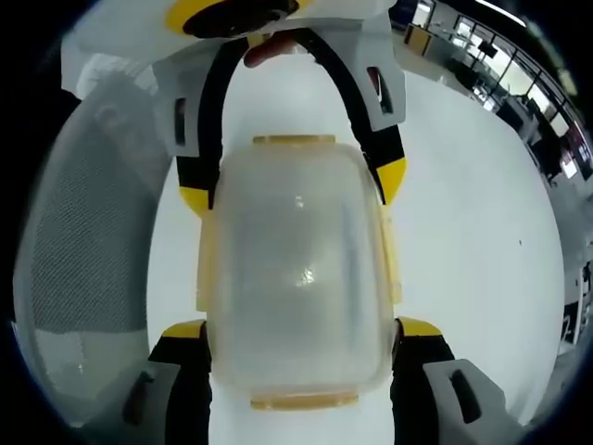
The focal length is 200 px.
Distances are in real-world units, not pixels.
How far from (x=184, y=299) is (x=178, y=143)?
0.150m

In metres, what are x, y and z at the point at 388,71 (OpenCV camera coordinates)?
(0.039, -0.069, 0.059)

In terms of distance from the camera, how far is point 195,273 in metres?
0.173

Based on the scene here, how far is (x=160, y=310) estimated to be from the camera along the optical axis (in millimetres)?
157

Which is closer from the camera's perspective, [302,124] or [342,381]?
[342,381]

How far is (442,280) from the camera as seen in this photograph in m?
0.174

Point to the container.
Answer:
[296, 269]

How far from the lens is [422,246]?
18.7 cm

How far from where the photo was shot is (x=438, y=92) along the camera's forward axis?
329 millimetres

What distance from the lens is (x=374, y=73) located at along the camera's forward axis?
62mm

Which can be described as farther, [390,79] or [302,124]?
[302,124]

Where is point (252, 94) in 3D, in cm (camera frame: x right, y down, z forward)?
(-7.9, -22.6, 26.7)

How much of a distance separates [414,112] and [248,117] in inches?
11.50

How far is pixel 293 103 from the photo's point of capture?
256mm

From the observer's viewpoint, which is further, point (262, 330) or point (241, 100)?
point (241, 100)

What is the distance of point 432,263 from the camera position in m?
0.180

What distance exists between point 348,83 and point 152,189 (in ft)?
0.841

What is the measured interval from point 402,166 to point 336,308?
0.105 metres
